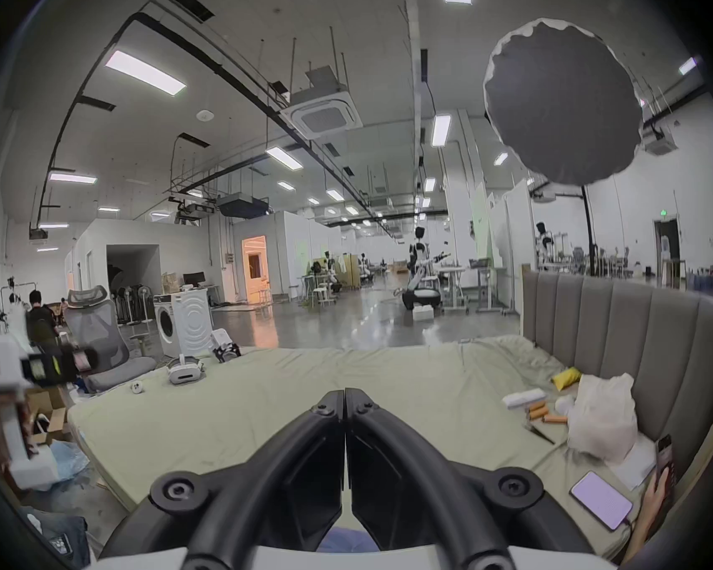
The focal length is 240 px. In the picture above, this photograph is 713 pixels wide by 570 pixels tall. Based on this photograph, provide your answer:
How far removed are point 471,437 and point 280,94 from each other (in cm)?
630.4

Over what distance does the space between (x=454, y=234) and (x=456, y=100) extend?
3683 millimetres

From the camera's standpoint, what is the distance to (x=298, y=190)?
7.594m

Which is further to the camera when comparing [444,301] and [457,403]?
[444,301]

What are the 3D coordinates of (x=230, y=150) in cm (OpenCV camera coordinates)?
(-385.5, -420.5, 590.9)

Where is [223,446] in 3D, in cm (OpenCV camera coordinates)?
(-36.4, 44.7, 48.8)

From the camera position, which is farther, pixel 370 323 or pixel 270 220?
pixel 270 220

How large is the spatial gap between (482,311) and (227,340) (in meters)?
3.747

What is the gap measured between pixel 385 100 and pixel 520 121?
18.565 ft

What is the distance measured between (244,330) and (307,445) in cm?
449.8

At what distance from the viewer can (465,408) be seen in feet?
1.973

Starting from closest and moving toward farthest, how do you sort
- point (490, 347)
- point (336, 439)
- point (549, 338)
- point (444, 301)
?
point (336, 439) → point (549, 338) → point (490, 347) → point (444, 301)

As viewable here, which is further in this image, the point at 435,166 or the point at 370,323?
the point at 435,166

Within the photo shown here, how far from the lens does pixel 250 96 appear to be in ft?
8.341

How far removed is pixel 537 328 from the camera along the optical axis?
882mm

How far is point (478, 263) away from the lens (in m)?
3.615

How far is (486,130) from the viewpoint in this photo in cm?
547.0

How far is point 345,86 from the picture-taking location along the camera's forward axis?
2.673 metres

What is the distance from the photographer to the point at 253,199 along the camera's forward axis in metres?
6.758

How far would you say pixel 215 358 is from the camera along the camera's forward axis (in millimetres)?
1216

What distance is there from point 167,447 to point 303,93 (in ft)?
13.142

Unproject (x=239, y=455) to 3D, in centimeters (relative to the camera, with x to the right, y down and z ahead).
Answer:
(-30.1, 44.3, 46.0)

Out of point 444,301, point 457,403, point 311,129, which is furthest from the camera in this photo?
point 444,301
